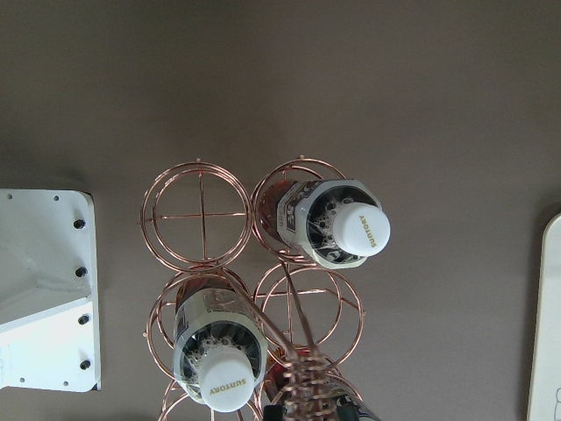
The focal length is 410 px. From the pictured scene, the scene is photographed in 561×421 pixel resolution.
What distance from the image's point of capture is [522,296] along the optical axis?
1.570 ft

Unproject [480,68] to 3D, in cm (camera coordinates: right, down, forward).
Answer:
(22.0, -15.8, 44.7)

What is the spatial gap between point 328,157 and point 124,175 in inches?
9.70

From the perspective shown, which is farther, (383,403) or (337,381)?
(383,403)

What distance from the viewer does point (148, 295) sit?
51.3 cm

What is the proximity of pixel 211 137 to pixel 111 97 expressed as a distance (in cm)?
12.7

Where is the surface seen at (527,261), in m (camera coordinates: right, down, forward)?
(0.286, 0.057, 0.473)

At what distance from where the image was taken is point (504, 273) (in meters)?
0.476

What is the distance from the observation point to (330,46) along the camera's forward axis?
0.456 meters

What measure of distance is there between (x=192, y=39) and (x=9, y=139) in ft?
0.846

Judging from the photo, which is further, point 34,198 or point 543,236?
point 34,198

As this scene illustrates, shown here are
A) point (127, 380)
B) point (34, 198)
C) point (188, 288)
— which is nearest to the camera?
point (188, 288)

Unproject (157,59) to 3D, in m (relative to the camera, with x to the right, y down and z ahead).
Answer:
(-0.143, -0.178, 0.471)

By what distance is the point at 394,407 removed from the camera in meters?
0.509

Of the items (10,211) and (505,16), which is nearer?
(505,16)

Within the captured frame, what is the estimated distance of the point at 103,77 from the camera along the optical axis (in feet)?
1.570

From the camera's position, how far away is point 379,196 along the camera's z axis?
0.475 m

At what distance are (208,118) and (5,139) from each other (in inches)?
10.01

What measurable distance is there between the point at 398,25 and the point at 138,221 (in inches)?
14.80

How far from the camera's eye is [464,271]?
480mm

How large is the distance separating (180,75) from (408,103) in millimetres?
262

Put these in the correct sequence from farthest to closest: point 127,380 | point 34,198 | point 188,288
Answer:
1. point 127,380
2. point 34,198
3. point 188,288

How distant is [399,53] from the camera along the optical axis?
0.451 meters
